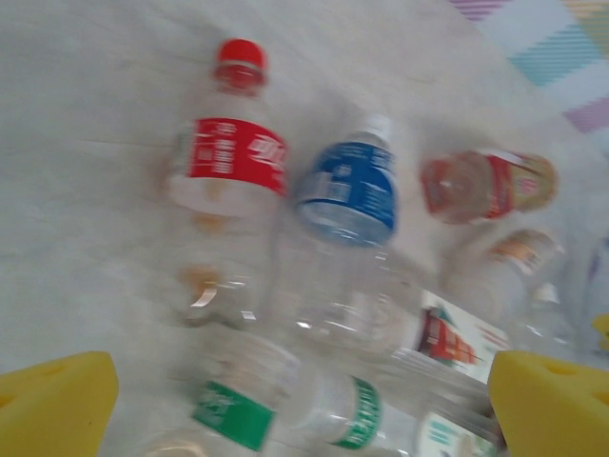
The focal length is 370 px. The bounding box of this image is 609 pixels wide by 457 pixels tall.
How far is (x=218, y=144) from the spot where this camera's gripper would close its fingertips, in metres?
0.12

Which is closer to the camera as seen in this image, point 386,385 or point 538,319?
point 386,385

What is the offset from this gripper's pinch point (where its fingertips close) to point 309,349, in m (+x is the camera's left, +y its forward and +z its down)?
(-0.006, 0.159, 0.046)

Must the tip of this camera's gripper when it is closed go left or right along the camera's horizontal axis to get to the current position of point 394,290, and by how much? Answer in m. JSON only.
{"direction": "right", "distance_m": 0.054}

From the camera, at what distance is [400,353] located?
0.21m

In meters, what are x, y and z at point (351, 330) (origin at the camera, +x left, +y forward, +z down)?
(-0.029, 0.209, 0.057)

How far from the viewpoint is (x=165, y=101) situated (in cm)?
22.3

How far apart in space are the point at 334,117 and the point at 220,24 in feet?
0.35

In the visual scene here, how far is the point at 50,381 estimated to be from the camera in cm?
7.3

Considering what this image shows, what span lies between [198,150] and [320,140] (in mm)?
133

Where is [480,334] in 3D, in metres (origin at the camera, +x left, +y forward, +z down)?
(-0.123, 0.253, 0.072)

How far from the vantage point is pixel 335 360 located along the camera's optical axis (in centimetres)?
25.6

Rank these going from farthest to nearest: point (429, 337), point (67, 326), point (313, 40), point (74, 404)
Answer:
point (313, 40)
point (429, 337)
point (67, 326)
point (74, 404)

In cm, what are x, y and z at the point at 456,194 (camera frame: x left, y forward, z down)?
(-13.8, 32.7, -3.1)

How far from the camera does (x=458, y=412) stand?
24.6 centimetres

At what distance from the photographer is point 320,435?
0.657 feet

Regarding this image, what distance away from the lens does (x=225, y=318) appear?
0.728 ft

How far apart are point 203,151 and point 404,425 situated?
18.8cm

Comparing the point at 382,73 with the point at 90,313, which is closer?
the point at 90,313

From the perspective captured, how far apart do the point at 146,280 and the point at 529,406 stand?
7.04 inches

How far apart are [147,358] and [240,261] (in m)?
0.07

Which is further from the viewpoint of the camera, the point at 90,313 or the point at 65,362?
the point at 90,313

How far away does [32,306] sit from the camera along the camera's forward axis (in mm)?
170

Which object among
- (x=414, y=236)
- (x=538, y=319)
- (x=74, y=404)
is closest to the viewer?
(x=74, y=404)

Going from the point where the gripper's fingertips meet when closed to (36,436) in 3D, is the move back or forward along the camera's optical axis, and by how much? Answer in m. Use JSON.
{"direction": "back", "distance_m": 0.026}

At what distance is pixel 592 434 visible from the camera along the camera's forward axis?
6.2cm

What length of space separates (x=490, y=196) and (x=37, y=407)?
0.32 meters
